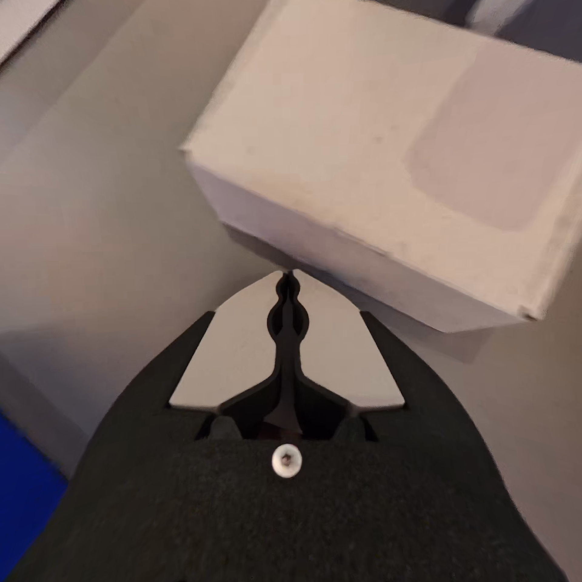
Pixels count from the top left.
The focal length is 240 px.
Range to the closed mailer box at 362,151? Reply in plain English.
From the viewpoint of this photo, the closed mailer box at 362,151 is 99 millimetres away.
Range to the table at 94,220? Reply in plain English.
From the viewpoint of this photo, the table at 94,220 is 170 millimetres away.
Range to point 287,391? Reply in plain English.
From the viewpoint of this photo, point 287,391 is 142 millimetres away.
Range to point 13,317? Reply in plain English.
From the viewpoint of this photo, point 13,317 is 165 millimetres away.
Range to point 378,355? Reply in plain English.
From the viewpoint of this photo, point 378,355 is 77 millimetres away.
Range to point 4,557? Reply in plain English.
From the viewpoint of this photo, point 4,557 is 102 millimetres away.
